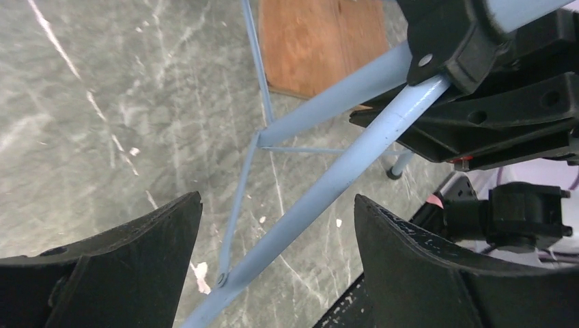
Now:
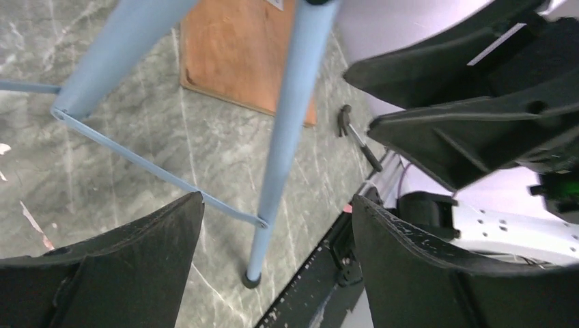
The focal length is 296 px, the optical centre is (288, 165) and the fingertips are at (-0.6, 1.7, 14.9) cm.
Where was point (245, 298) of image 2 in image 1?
[322, 280]
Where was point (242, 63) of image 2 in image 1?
[315, 60]
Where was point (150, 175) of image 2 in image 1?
[236, 169]
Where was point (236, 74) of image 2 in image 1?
[310, 72]
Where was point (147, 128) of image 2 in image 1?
[233, 128]
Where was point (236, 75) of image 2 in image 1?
[310, 72]
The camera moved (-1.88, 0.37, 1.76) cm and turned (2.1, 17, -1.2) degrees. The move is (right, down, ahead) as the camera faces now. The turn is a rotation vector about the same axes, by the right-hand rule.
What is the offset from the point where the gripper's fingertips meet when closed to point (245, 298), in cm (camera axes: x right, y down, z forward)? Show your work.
Match in image 1: (322, 280)
Lens distortion: small
With the camera's turn undone = (322, 280) rotated by (-2.1, -17, 1.2) degrees = (231, 294)
Shift in x = 231 - 245 = -14 px
Pixels from centre = 231 - 288 = -57 px
Depth = (focal length * move right - pixels from centre * move ahead) / shift = (296 * (-1.88) - (-57) * 1.76) / (-14) = (-556.48 - (-100.32)) / (-14) = -456.16 / (-14) = 32.6 cm
Right of the camera = (x - centre x) * depth / focal length = (245 - 288) * 32.6 / 296 = -4.7 cm
Down from the camera = (y - centre y) * depth / focal length = (298 - 165) * 32.6 / 296 = 14.6 cm
Offset = (right, down, depth) - fingertips = (-4.7, 14.6, 32.6) - (-0.6, 1.7, 14.9) = (-4.1, 12.9, 17.7) cm
Between the fingers? no
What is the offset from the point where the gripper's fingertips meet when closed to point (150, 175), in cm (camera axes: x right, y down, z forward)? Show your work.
Match in image 1: (236, 169)
Lens distortion: small, but the parallax is too slight for a reliable depth
Estimated depth ~ 26.6 cm
Right of the camera = (x - centre x) * depth / focal length = (150 - 288) * 26.6 / 296 = -12.4 cm
Down from the camera = (y - centre y) * depth / focal length = (175 - 165) * 26.6 / 296 = 0.9 cm
Offset = (right, down, depth) - fingertips = (-12.4, 0.9, 26.6) - (-0.6, 1.7, 14.9) = (-11.8, -0.8, 11.7) cm
Between the fingers? no
